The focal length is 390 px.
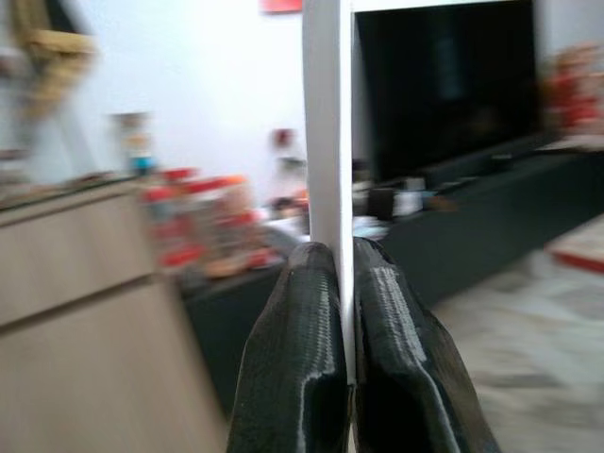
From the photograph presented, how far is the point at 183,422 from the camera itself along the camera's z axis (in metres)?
0.784

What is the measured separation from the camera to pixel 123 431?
2.425ft

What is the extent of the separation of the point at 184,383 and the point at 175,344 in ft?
0.287

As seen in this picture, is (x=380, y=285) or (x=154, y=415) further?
(x=154, y=415)

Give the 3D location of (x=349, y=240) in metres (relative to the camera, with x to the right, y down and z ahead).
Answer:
(0.009, 0.003, 0.077)

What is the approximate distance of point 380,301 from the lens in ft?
0.216

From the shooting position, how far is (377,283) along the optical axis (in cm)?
6.9

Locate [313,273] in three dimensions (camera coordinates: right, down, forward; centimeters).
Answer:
(0.2, 0.9, 7.1)

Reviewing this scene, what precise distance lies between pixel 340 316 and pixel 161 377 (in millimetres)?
800

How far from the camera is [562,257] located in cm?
44.9

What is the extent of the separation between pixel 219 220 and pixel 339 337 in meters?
0.950

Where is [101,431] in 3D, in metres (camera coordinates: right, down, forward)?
(-0.385, 0.395, 0.724)

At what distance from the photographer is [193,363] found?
0.774 metres

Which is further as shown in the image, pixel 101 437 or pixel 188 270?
pixel 188 270

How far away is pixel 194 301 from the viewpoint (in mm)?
880

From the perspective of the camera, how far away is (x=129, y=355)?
725 mm

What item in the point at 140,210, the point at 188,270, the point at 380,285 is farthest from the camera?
the point at 188,270

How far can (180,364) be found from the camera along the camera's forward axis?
76.6 centimetres

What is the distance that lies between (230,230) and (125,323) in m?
0.375

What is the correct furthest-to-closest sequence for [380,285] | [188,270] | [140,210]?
[188,270]
[140,210]
[380,285]

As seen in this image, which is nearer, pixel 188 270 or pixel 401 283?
pixel 401 283

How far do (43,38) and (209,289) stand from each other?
750mm

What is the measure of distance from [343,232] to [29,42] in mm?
1191
